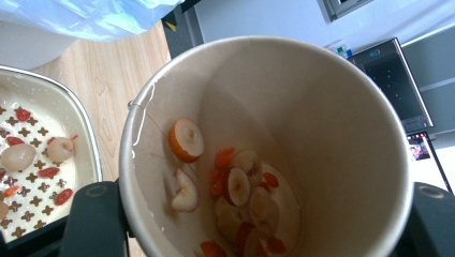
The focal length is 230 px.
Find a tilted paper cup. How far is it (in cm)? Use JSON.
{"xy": [263, 145], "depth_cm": 13.0}
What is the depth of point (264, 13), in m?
1.449
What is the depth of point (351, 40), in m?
1.285
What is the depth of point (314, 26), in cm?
130.2
